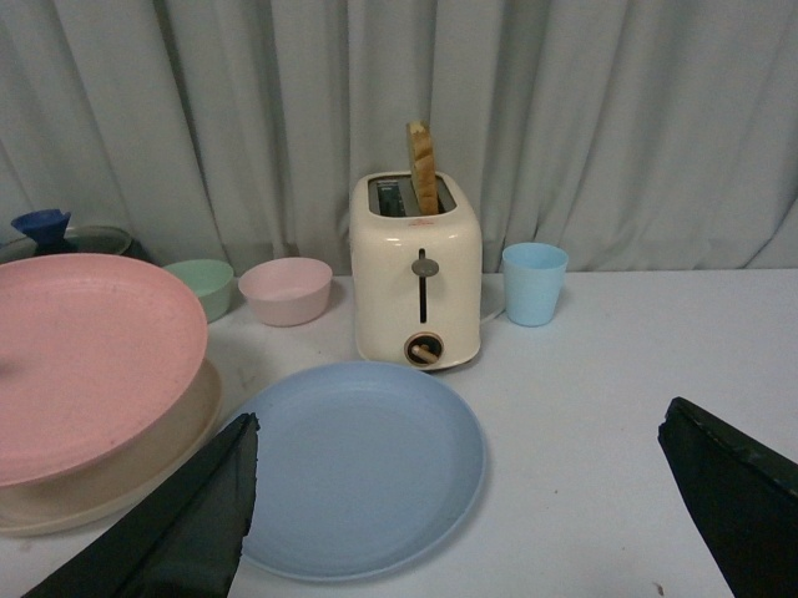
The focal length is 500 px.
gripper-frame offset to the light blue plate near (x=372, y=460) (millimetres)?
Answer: 32 millimetres left, 256 millimetres down, 223 millimetres forward
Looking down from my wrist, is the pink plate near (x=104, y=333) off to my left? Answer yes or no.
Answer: yes
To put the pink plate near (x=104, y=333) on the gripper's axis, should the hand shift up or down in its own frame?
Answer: down
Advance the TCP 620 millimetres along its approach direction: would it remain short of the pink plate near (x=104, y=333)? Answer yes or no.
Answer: no
